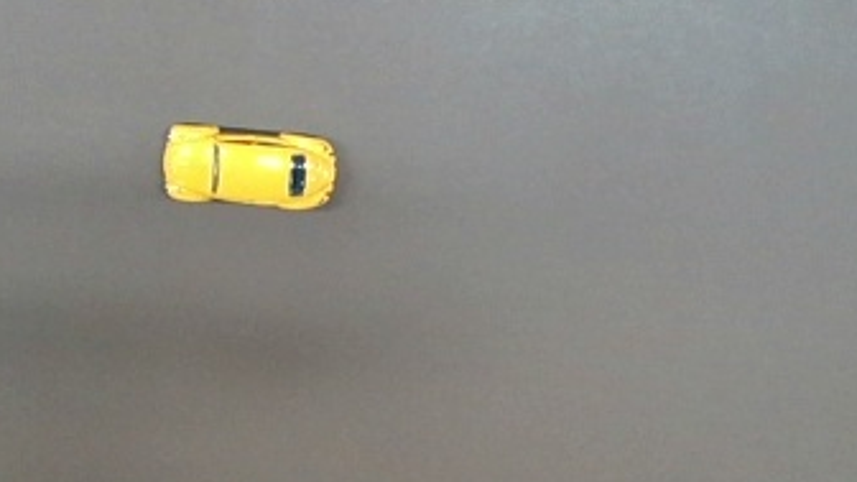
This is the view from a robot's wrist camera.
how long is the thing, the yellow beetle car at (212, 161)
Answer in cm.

10.3

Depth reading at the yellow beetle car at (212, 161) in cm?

58.2

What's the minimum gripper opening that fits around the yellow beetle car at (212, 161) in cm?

4.4

